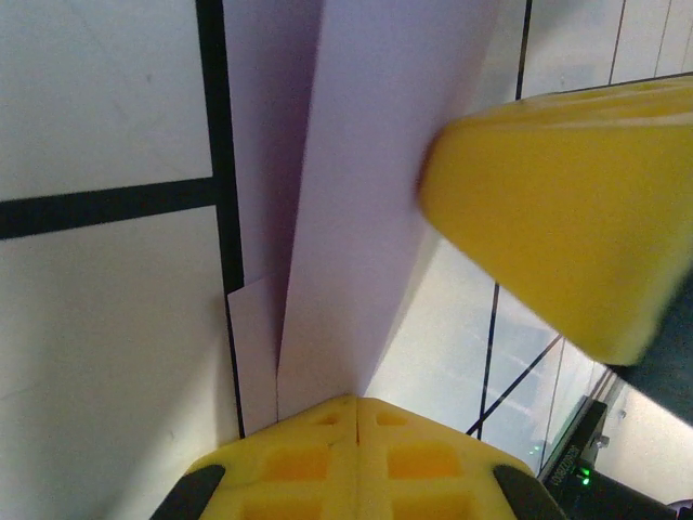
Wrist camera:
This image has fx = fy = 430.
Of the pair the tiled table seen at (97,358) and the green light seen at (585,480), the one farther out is the green light.
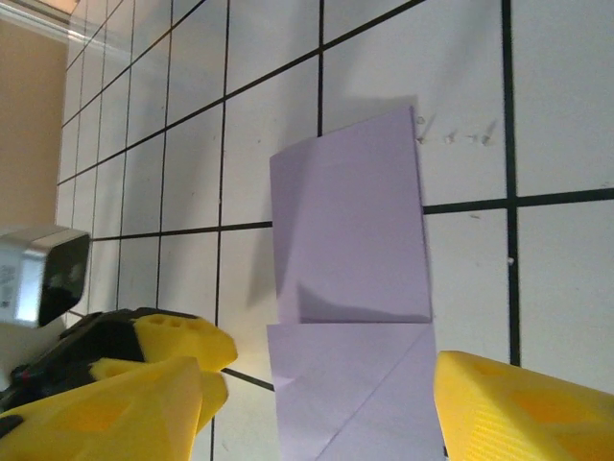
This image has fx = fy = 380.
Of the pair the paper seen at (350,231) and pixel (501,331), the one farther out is the paper seen at (350,231).
